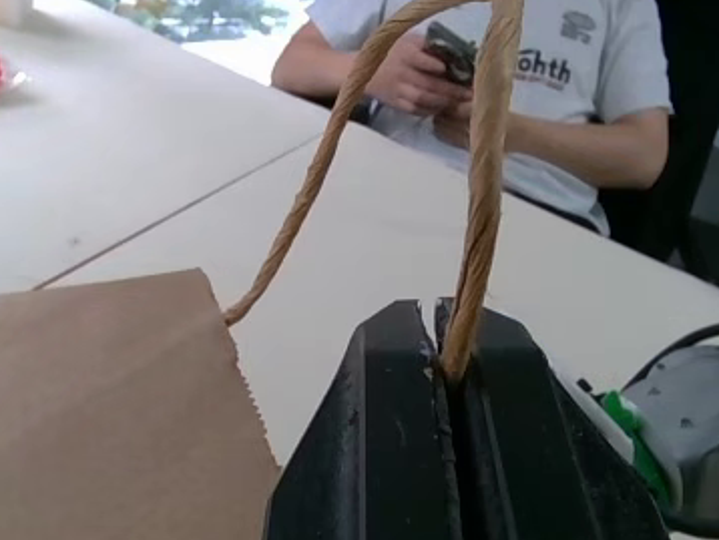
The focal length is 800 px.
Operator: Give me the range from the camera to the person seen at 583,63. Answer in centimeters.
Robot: 108.6 centimeters, roughly.
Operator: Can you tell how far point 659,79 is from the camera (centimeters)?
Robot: Looks like 107.6 centimeters.
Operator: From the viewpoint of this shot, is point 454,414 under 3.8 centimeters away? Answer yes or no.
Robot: No
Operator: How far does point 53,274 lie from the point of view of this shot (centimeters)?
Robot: Roughly 41.0 centimeters.
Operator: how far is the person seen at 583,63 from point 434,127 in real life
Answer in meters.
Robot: About 0.252 meters, straight-line.
